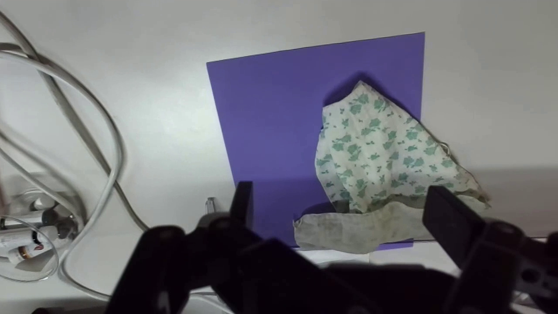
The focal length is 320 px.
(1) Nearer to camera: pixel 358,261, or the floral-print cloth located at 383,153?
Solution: floral-print cloth located at 383,153
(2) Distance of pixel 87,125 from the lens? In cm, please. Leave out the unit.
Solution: 42.2
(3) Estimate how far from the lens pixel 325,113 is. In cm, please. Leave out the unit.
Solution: 38.9
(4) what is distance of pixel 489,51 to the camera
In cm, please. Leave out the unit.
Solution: 37.8
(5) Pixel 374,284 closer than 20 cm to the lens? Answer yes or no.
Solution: yes
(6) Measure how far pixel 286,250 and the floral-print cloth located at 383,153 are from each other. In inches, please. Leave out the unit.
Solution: 13.9
